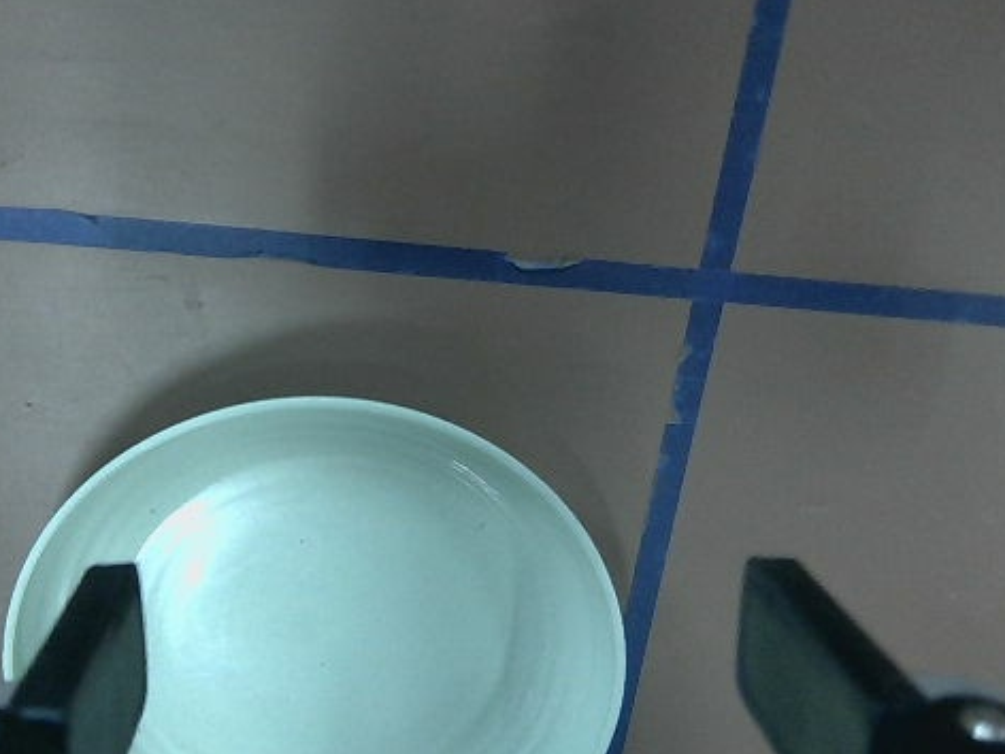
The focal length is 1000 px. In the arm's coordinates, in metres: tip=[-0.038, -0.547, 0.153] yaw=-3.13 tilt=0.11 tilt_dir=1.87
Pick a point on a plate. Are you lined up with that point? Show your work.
Plate: pixel (386, 648)
Going straight down, the gripper lands at: (400, 322)
Offset right in the image: about -0.006 m
Offset up in the image: about -0.113 m
Image right, in the arm's axes = (cos(yaw), sin(yaw)) = (cos(-3.13), sin(-3.13)) = (-1.000, -0.012)
Image up, in the arm's axes = (-sin(yaw), cos(yaw)) = (0.012, -1.000)
Move = offset right * image right + offset up * image up = -0.006 * (-1.000, -0.012) + (-0.113) * (0.012, -1.000) = (0.005, 0.113) m
Target = tip + move = (-0.038, -0.547) + (0.005, 0.113) = (-0.033, -0.434) m
Distance to move = sqrt(0.005^2 + 0.113^2) = 0.113 m
Lined up (within 0.02 m)? 0.113 >= 0.02, so no
